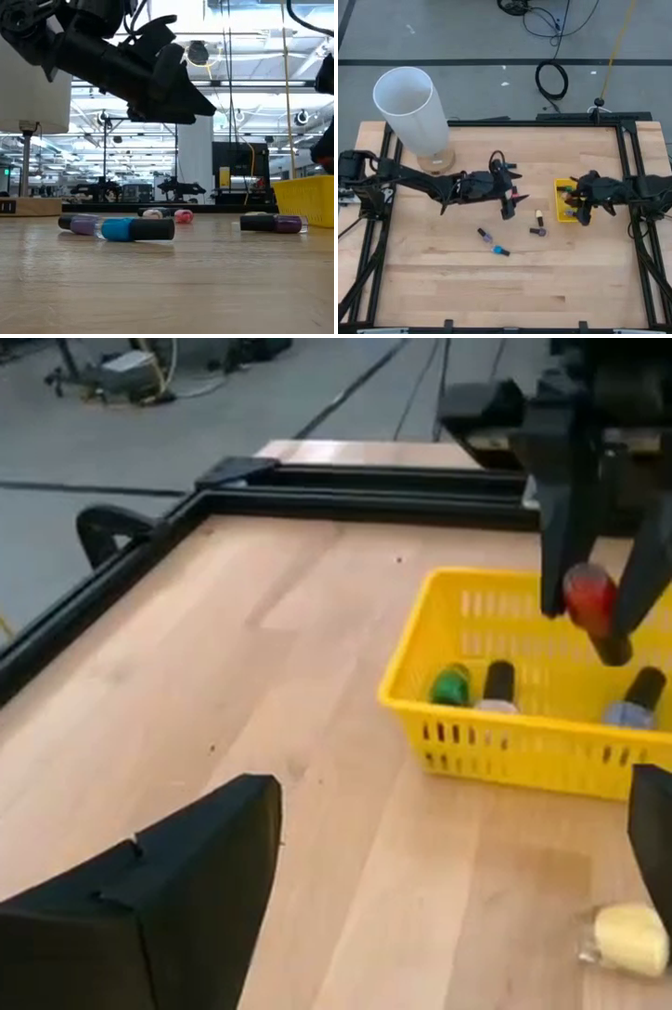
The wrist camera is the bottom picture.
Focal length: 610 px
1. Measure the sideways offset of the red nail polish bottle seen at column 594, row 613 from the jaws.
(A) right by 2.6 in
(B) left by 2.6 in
(A)
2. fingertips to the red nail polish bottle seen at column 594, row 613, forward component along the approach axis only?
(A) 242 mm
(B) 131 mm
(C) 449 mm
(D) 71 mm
(B)
